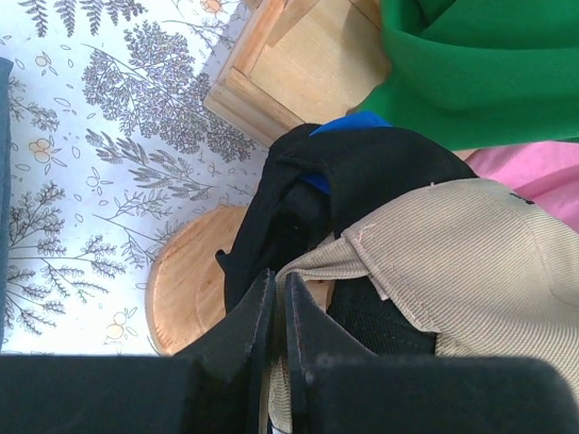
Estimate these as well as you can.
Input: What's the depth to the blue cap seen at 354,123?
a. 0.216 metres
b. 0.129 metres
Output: a
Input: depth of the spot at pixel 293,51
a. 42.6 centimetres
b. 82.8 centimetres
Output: a
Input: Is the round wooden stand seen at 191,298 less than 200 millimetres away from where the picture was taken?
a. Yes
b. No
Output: b
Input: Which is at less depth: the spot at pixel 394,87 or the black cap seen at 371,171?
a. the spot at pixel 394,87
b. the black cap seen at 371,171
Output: b
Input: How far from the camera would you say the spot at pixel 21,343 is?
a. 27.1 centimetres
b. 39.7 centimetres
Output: a
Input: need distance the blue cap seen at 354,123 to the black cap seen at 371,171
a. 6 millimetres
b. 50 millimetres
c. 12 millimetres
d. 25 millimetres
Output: b
